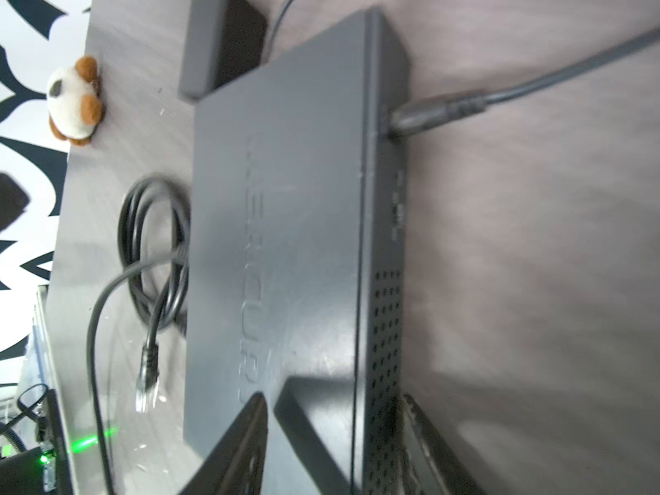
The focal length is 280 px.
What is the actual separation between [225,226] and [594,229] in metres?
0.125

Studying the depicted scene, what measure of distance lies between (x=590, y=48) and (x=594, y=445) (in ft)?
0.306

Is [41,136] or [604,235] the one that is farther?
[41,136]

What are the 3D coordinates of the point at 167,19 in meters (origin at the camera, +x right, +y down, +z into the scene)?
(-0.129, -0.171, 0.224)

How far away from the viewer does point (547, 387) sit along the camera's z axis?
73 millimetres

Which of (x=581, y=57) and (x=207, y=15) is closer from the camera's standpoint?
(x=581, y=57)

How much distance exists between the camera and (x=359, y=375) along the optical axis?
0.083m

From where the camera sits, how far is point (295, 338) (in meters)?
0.097

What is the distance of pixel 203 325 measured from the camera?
130mm

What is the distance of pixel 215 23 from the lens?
131 mm

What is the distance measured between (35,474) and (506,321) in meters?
0.564

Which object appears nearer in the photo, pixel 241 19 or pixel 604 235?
pixel 604 235

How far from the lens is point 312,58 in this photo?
3.77 inches

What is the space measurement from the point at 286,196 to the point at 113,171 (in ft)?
0.953

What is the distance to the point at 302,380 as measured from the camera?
94 millimetres

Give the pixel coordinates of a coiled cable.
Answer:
(132, 223)

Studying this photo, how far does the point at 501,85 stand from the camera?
0.267 feet

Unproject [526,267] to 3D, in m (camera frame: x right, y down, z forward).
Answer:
(0.055, 0.005, 0.077)
